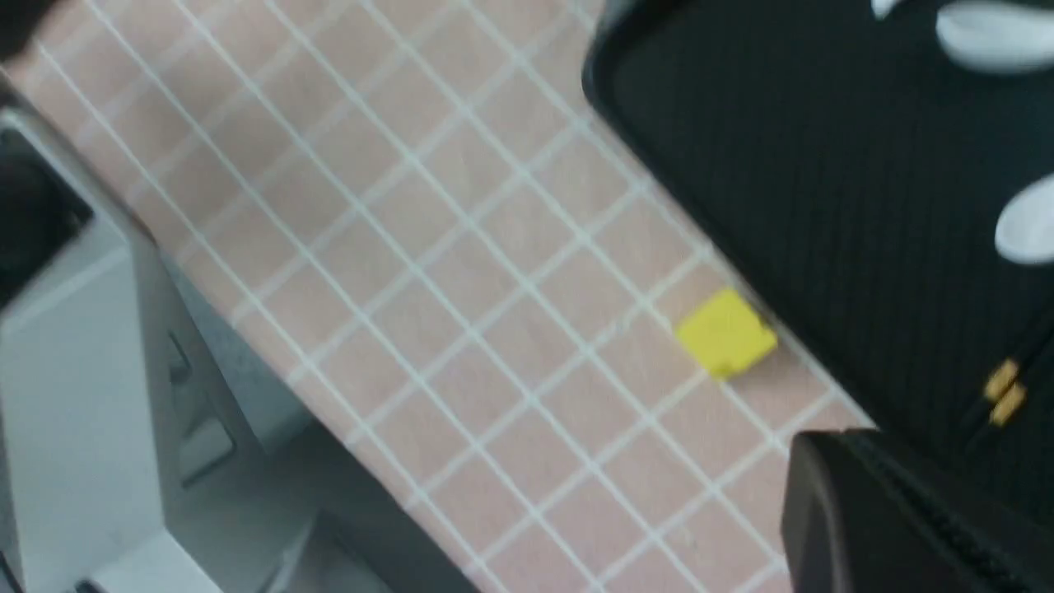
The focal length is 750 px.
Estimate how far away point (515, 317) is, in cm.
40.7
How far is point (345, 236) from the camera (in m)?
0.426
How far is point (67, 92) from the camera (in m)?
0.460
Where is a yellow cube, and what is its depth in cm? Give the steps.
Location: (725, 333)
Endpoints: (701, 304), (750, 366)
Size in pixels = √((750 - 701)² + (366 - 304)²) = 79 px
Actual size ≈ 3.7 cm
Distance = focal length × actual size / size in pixels = 750 × 3.7 / 79 = 35.1 cm
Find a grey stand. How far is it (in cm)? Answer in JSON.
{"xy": [74, 346], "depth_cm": 45.4}
